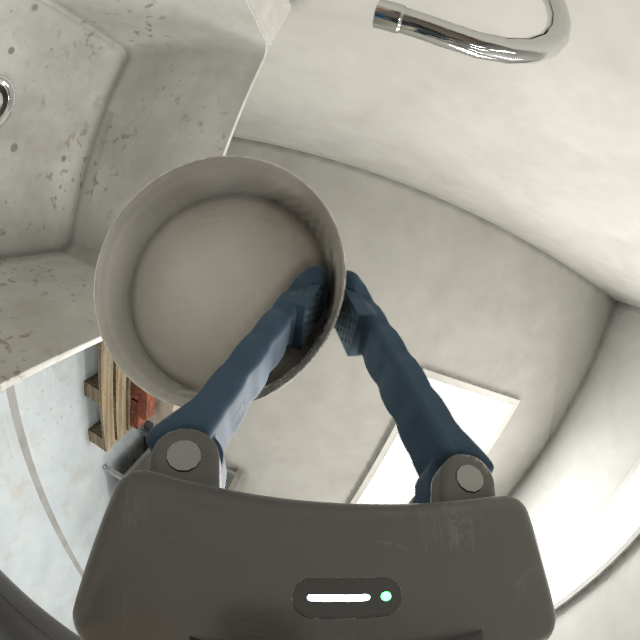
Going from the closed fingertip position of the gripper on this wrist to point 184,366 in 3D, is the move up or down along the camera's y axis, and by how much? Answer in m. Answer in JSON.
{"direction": "down", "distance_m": 0.043}

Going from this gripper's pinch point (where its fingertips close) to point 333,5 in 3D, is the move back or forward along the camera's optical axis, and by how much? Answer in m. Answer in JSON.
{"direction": "forward", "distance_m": 0.159}

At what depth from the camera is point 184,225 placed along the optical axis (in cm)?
17.5

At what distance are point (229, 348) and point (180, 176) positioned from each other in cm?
10.4

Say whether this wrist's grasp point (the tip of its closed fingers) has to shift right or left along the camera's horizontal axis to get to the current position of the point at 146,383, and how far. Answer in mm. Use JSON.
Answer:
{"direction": "left", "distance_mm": 90}

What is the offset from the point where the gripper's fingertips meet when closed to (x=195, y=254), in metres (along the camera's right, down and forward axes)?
(-0.081, -0.024, -0.003)

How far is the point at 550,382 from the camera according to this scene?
5.553 feet

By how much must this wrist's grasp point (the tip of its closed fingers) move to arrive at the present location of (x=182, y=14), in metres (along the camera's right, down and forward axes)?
(-0.216, -0.453, 0.086)

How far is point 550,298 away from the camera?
1.563m

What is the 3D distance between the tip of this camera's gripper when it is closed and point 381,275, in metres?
1.529

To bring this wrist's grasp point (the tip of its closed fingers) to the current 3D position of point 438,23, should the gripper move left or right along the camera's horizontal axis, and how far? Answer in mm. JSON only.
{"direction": "right", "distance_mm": 75}

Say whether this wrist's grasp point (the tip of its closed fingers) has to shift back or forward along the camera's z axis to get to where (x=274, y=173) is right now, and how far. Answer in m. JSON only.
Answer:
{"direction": "back", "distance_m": 0.024}

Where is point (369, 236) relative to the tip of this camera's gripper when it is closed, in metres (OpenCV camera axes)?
(0.265, -0.439, 1.429)

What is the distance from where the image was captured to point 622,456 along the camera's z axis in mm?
1057

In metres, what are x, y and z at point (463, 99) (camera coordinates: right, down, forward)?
(0.331, -0.509, 0.519)

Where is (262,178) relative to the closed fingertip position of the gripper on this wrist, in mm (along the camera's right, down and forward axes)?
(-38, -65, -16)

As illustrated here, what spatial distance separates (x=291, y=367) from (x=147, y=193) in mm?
130

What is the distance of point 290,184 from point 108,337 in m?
0.126

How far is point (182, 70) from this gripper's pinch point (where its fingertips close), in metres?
0.540

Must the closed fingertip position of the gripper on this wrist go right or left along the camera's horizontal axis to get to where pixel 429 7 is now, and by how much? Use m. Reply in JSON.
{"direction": "right", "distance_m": 0.168}
